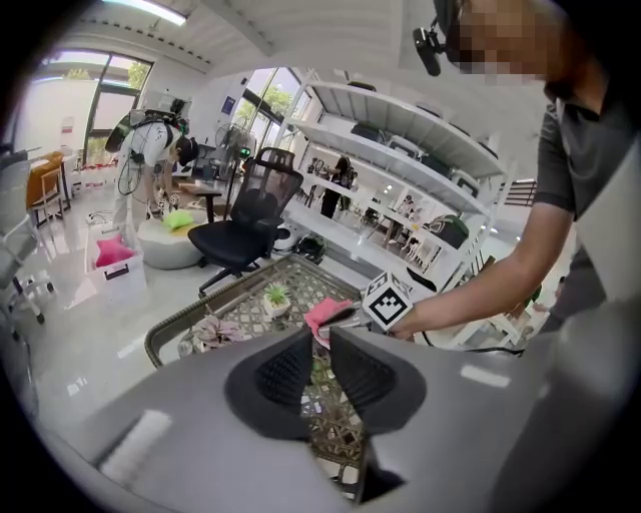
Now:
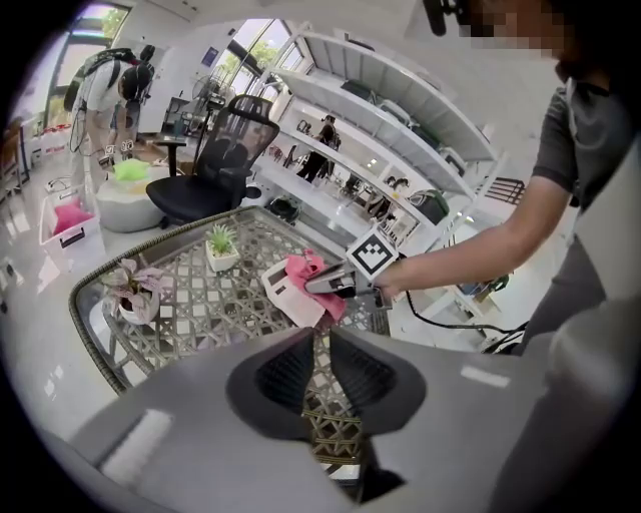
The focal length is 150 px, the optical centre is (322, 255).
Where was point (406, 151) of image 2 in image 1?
[419, 181]
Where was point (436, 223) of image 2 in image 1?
[457, 247]
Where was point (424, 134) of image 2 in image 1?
[434, 163]
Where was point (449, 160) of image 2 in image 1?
[461, 184]
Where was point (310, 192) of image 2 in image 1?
[333, 228]
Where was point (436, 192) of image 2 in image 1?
[453, 217]
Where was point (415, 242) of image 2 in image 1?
[440, 267]
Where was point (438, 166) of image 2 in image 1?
[451, 191]
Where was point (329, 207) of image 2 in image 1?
[350, 241]
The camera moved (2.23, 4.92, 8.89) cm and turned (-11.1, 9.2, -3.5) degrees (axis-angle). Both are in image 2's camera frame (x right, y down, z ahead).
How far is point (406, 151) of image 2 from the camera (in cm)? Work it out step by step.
Match in image 1: (419, 181)
Lens distortion: too large to triangulate
Estimated depth ≈ 111.0 cm
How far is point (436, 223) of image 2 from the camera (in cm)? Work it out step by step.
Match in image 1: (457, 247)
Lens distortion: too large to triangulate
Estimated depth ≈ 108.3 cm
